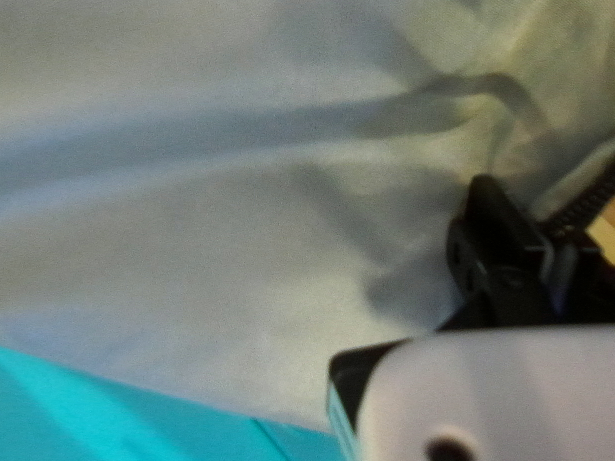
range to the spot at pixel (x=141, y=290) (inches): 6.4
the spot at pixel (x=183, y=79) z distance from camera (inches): 6.1
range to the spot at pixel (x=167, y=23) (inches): 6.0
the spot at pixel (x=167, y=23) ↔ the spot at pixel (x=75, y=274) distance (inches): 3.1
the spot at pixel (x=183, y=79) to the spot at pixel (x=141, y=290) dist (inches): 2.6
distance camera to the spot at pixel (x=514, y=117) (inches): 6.7
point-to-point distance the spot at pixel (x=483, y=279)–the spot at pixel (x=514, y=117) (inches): 3.0
